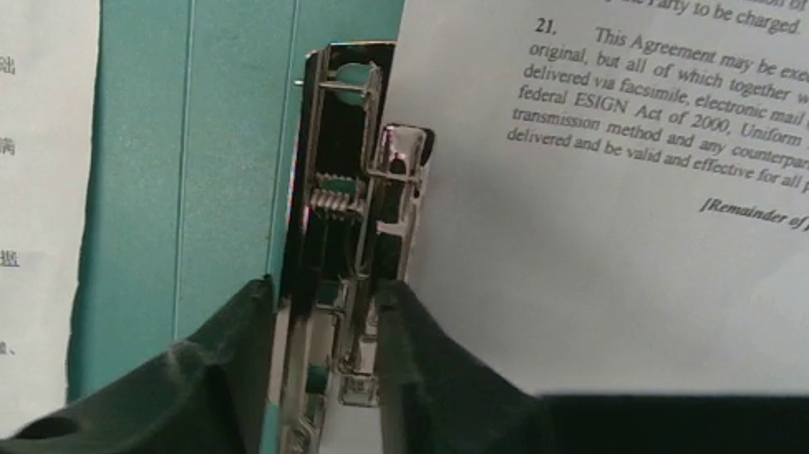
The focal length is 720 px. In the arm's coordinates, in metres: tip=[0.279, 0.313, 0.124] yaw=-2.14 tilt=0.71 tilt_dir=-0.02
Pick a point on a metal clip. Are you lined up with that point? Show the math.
Metal clip: at (360, 161)
Going straight down, the gripper lands at: (332, 286)
Gap right in the picture ≈ 0.005 m
Gap up in the picture ≈ 0.026 m
Picture right, in the arm's axes = (cos(yaw), sin(yaw)) = (cos(-2.14), sin(-2.14)) = (-0.539, -0.842)
Picture up, in the arm's axes = (-sin(yaw), cos(yaw)) = (0.842, -0.539)
Move = gap right × picture right + gap up × picture up = 0.005 × (-0.539, -0.842) + 0.026 × (0.842, -0.539) = (0.019, -0.018) m
Target = tip + move = (0.279, 0.313) + (0.019, -0.018) = (0.298, 0.295) m
Distance to move = √(0.019² + (-0.018)²) = 0.026 m
Lined up (within 0.02 m)? 0.026 ≥ 0.02, so no
